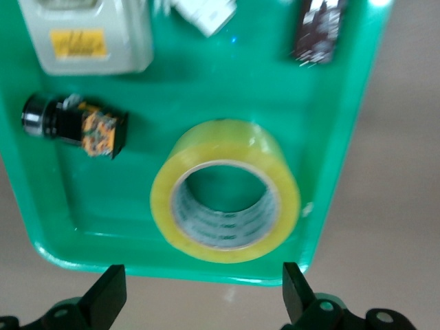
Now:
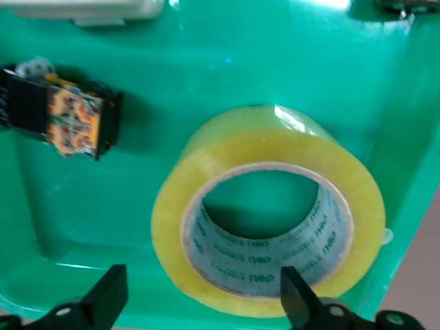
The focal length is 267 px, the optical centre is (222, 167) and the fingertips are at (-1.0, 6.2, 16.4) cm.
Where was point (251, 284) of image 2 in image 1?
[220, 240]
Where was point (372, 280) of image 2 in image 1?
[305, 239]
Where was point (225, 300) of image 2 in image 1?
[202, 251]
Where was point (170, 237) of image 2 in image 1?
[162, 209]
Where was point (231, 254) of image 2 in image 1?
[208, 222]
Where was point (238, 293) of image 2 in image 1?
[210, 246]
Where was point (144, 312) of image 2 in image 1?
[148, 265]
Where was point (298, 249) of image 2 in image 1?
[254, 218]
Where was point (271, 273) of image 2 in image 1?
[235, 234]
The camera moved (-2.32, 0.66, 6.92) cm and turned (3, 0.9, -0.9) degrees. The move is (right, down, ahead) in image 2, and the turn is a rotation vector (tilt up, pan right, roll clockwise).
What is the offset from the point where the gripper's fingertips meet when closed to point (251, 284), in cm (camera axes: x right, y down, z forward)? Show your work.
Same point in image 1: (220, 240)
Lens distortion: small
With the camera's turn undone = (220, 240) rotated by (-3, -0.9, 0.9) degrees = (214, 255)
Shift in x = 214 − 251 = -37 px
Pixels from centre = 214 − 222 = -8 px
Depth = (focal length × move right − pixels from centre × move ahead) / shift = (267 × (-2.32) − (-8) × 6.92) / (-37) = (-619.44 − (-55.36)) / (-37) = -564.08 / (-37) = 15.2 cm
Right of the camera = (x − centre x) × depth / focal length = (251 − 222) × 15.2 / 267 = 1.7 cm
Down from the camera = (y − centre y) × depth / focal length = (284 − 167) × 15.2 / 267 = 6.7 cm
From the fingertips = (right, down, depth) − fingertips = (1.7, 6.7, 15.2) − (-1.0, 6.2, 16.4) = (2.7, 0.5, -1.2) cm
Would the fingertips close on that exact spot? maybe
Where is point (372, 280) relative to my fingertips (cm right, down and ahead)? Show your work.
Same point in image 1: (305, 239)
Lens distortion: small
With the camera's turn undone = (305, 239) rotated by (-3, -0.9, 0.9) degrees = (300, 255)
Shift in x = 300 − 372 = -72 px
Pixels from centre = 300 − 222 = 78 px
Depth = (focal length × move right − pixels from centre × move ahead) / shift = (267 × (-2.32) − 78 × 6.92) / (-72) = (-619.44 − 539.76) / (-72) = -1159.2 / (-72) = 16.1 cm
Right of the camera ≈ 9.2 cm
Down from the camera ≈ 6.8 cm
From the fingertips = (right, down, depth) − fingertips = (9.2, 6.8, 16.1) − (-1.0, 6.2, 16.4) = (10.2, 0.6, -0.3) cm
Would the fingertips close on that exact spot? no
